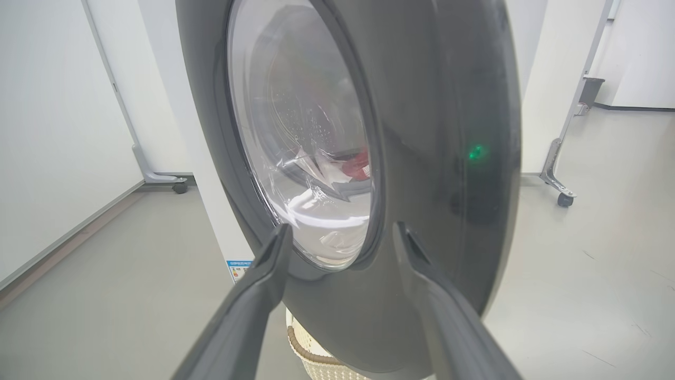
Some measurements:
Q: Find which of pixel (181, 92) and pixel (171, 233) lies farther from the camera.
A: pixel (171, 233)
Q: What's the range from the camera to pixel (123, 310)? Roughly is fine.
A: 58cm
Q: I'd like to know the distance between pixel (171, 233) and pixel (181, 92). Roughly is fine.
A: 59cm
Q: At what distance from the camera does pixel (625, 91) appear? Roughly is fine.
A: 214cm
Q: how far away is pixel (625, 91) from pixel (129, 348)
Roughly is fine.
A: 363cm
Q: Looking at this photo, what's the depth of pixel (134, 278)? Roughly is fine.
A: 66cm
